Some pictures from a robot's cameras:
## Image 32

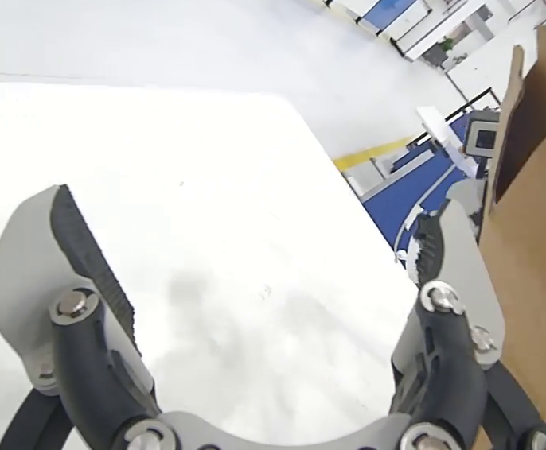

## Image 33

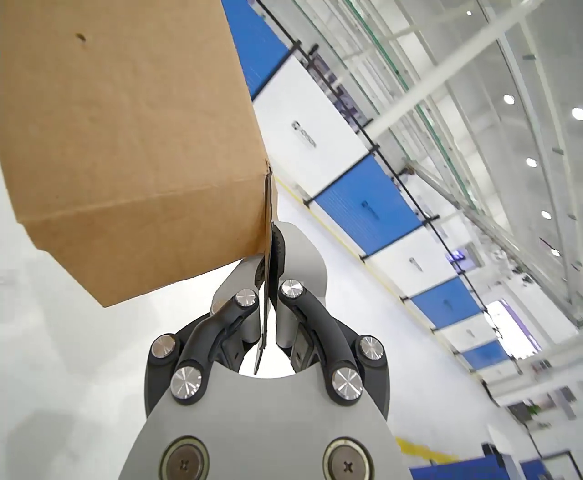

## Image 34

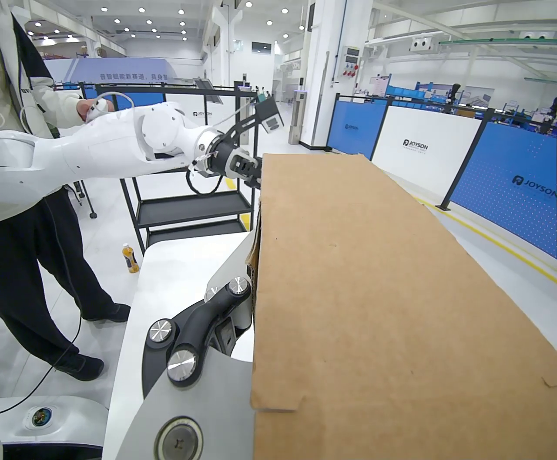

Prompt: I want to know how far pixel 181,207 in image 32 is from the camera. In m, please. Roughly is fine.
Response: about 0.4 meters

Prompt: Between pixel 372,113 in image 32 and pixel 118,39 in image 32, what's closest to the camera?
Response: pixel 118,39 in image 32

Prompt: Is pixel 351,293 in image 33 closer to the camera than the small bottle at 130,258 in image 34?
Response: no

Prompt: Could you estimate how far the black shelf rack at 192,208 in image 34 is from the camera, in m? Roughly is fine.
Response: about 1.3 meters

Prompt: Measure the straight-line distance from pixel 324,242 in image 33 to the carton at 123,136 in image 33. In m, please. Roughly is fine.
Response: about 2.6 meters

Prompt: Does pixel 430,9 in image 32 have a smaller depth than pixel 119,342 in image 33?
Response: no

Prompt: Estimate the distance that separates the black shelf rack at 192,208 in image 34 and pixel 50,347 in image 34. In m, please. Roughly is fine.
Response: about 0.9 meters

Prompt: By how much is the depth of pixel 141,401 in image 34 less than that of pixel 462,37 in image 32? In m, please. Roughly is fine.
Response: 5.9 meters

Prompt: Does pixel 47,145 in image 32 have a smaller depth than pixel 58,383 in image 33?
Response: no

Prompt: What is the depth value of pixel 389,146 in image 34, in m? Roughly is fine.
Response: about 3.2 meters

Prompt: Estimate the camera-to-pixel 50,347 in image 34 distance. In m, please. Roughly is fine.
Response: about 0.7 meters

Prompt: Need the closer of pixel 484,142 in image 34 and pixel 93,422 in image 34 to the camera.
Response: pixel 93,422 in image 34

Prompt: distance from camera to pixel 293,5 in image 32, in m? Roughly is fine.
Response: about 3.9 meters

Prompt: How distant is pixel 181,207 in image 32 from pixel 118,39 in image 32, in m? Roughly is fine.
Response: about 1.6 meters

